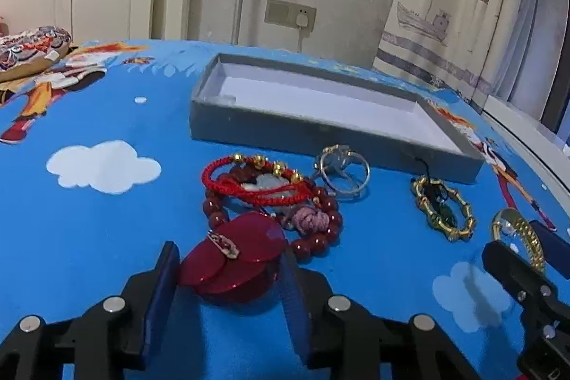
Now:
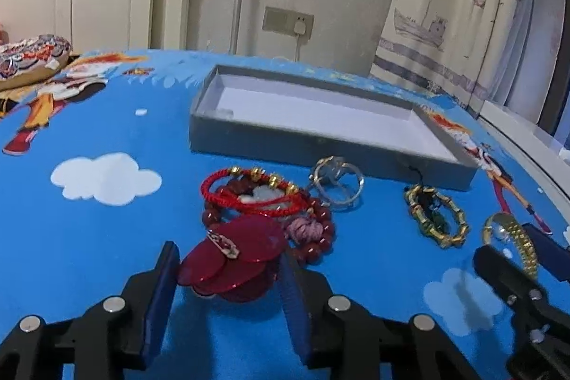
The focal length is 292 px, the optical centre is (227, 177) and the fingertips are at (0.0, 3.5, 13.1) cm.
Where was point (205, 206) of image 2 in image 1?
[207, 194]
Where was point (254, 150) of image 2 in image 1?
[258, 137]
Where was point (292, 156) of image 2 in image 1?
[296, 144]
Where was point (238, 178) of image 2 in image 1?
[241, 166]
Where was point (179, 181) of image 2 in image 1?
[179, 169]
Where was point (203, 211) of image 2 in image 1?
[204, 200]
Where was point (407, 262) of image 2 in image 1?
[415, 255]
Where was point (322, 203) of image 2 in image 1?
[328, 192]
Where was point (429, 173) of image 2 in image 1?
[435, 165]
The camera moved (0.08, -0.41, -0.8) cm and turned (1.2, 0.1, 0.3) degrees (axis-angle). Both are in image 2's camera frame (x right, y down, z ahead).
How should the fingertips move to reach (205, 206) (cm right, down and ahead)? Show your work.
Match in image 1: (207, 194)
Lens distortion: small
With the camera's turn undone = (207, 194) rotated by (-1.2, -0.1, -0.3) degrees = (207, 200)
Disparity in y = 200 - 206 = -6 px, too small to triangulate
Depth by eye ~ 17.6 cm
Right of the camera = (x - centre x) * depth / focal length = (205 - 227) * 17.6 / 292 = -1.3 cm
Down from the camera = (y - centre y) * depth / focal length = (206 - 177) * 17.6 / 292 = 1.7 cm
From the fingertips = (right, down, depth) - fingertips = (-1.3, 1.7, 17.6) - (0.0, 3.5, 13.1) = (-1.3, -1.8, 4.5) cm
If I closed now, would that point be between the fingertips? no
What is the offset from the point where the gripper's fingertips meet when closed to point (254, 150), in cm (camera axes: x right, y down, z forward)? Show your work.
Match in image 1: (258, 137)
Lens distortion: small
With the camera's turn undone = (258, 137) rotated by (-1.2, -0.1, -0.3) degrees = (257, 143)
Disparity in y = 143 - 150 = -7 px, too small to triangulate
Depth by eye ~ 23.1 cm
Right of the camera = (x - centre x) * depth / focal length = (254 - 227) * 23.1 / 292 = 2.1 cm
Down from the camera = (y - centre y) * depth / focal length = (150 - 177) * 23.1 / 292 = -2.1 cm
From the fingertips = (right, down, depth) - fingertips = (2.1, -2.1, 23.1) - (0.0, 3.5, 13.1) = (2.1, -5.6, 10.0) cm
If I closed now, would that point be between the fingertips? no
